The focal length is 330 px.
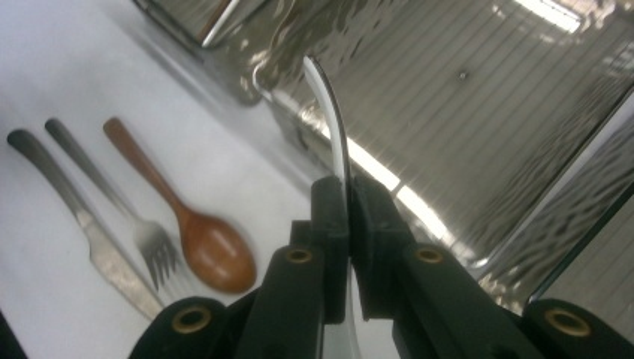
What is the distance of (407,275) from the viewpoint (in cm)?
6.8

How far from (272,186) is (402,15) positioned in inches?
6.92

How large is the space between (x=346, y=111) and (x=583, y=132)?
0.17 metres

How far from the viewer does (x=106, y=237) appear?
0.803ft

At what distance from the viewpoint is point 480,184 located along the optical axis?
0.23m

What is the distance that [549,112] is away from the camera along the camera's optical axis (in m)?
0.23

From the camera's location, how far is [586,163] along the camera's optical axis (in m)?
0.22

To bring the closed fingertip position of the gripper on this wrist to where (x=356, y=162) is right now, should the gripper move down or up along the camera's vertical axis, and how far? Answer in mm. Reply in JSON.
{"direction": "up", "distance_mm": 22}

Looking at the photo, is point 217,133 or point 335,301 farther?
point 217,133

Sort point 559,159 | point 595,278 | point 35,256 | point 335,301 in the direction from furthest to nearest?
1. point 35,256
2. point 559,159
3. point 595,278
4. point 335,301

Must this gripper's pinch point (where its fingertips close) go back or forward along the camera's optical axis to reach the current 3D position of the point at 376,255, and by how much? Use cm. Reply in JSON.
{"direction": "back", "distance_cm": 3.5}

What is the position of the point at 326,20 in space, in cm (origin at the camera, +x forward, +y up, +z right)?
(27.2, 13.5, 0.9)

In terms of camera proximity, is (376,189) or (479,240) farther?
(479,240)

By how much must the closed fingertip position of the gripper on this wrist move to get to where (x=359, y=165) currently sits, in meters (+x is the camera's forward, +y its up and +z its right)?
(0.126, 0.020, 0.023)

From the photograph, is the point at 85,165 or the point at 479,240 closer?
the point at 479,240

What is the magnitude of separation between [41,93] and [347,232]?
1.104ft

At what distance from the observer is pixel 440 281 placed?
2.47 inches

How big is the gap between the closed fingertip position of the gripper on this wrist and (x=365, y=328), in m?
0.14

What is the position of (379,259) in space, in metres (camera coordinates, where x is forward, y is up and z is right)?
(0.077, -0.019, 0.015)

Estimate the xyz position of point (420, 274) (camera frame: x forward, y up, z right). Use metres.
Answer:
(0.065, -0.019, 0.021)

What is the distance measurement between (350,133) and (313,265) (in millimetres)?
187

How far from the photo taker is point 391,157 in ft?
0.78

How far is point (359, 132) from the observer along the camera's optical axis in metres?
0.24

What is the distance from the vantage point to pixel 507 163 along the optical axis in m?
0.23

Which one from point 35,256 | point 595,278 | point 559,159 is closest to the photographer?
point 595,278

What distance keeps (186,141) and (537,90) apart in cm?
27.2

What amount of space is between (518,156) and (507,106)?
1.52 inches
